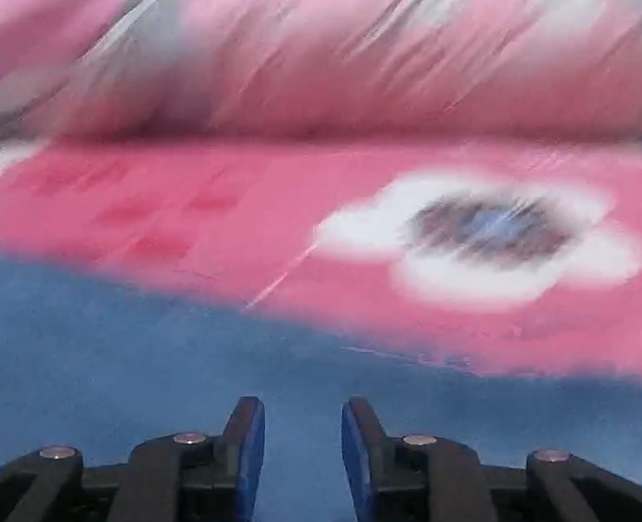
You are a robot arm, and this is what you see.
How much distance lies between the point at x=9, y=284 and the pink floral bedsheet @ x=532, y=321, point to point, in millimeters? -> 290 mm
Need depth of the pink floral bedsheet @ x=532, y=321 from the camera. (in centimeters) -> 33.5 cm
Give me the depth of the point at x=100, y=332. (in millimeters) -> 264 mm
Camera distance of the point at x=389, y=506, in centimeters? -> 9.2 cm
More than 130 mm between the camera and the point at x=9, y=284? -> Yep
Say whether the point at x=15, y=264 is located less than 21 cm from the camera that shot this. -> Nope
